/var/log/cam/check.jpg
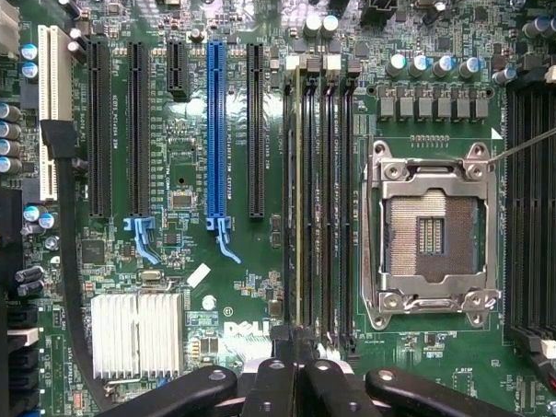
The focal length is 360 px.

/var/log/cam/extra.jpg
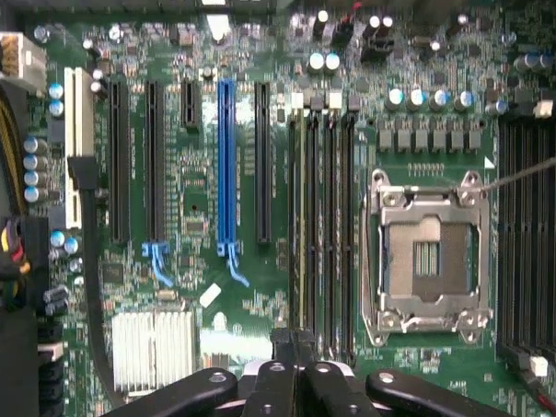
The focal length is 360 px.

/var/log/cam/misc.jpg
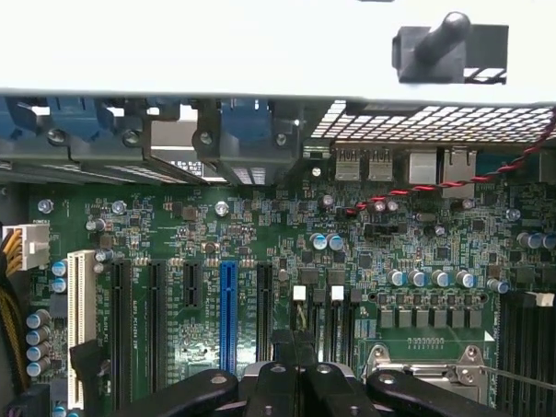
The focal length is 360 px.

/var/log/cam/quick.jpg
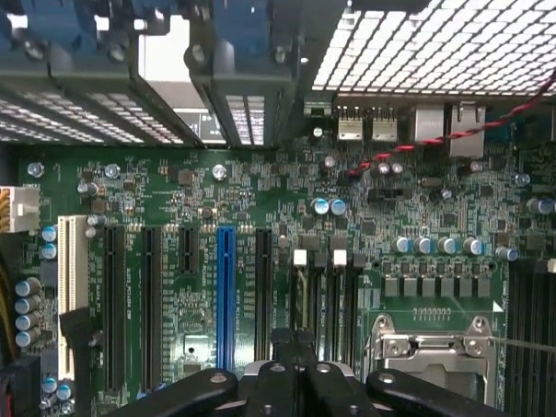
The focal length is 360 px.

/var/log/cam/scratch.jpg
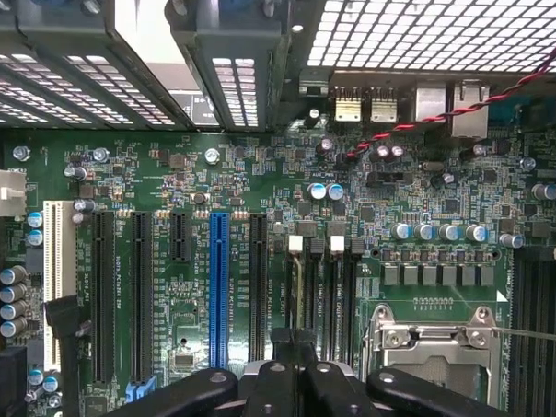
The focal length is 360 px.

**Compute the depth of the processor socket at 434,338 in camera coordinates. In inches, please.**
That's 7.7 inches.

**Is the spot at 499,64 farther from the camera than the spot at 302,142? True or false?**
false

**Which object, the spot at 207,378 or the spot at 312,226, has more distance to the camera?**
The spot at 312,226, I'd say.

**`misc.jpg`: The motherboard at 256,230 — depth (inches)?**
About 8.3 inches from the camera.

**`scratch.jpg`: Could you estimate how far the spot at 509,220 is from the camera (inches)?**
About 7.8 inches.

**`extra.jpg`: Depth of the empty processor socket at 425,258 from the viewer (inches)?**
8.4 inches.

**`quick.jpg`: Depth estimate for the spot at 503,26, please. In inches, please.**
I'd say 4.2 inches.

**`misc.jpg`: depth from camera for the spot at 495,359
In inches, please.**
Estimated at 8.5 inches.

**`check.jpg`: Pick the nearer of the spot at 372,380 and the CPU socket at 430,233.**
the spot at 372,380

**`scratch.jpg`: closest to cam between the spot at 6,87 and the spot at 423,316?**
Closer: the spot at 6,87

